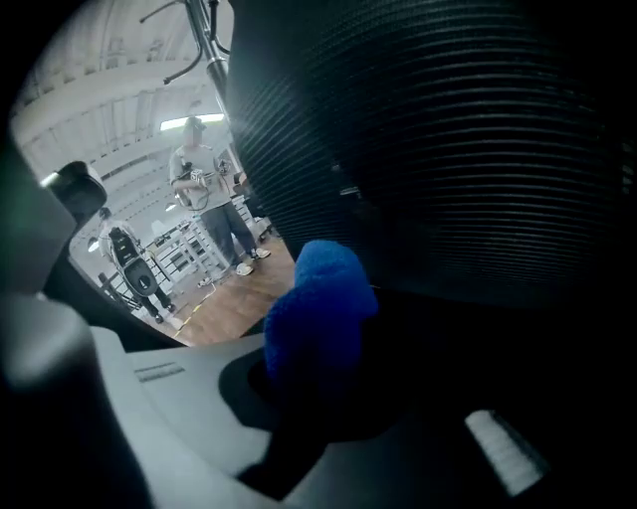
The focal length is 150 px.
So how far away from us is the spot at column 212, row 329 in this picture? Answer in m.
The distance between the lens and the spot at column 212, row 329 is 0.925 m.
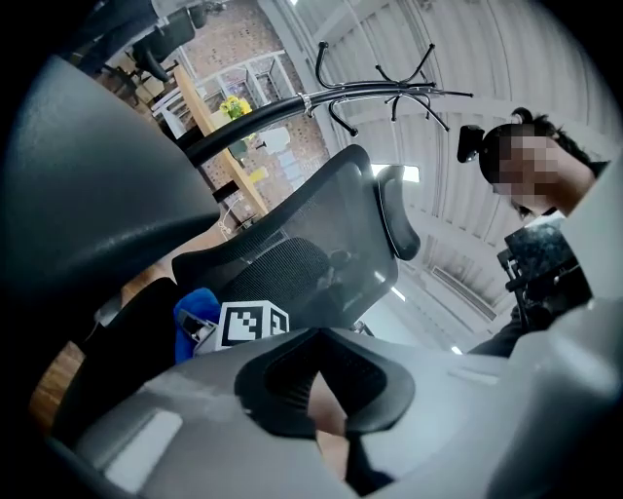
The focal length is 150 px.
So how far away from us is the spot at column 440, row 218 in this picture? Answer in m.
The distance between the lens and the spot at column 440, row 218 is 1.775 m.
